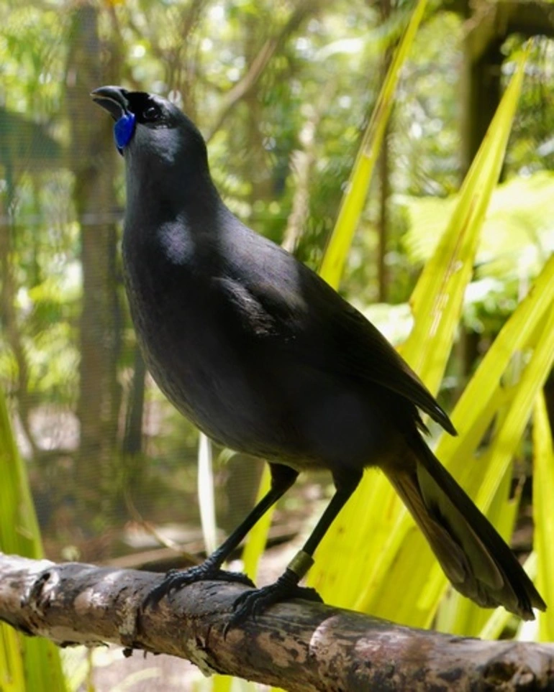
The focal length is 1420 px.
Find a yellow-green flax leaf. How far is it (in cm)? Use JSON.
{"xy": [373, 506], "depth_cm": 87.0}
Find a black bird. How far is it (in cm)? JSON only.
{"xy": [279, 366], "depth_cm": 76.0}
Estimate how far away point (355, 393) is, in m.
0.798
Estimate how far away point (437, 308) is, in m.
0.895
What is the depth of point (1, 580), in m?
0.830
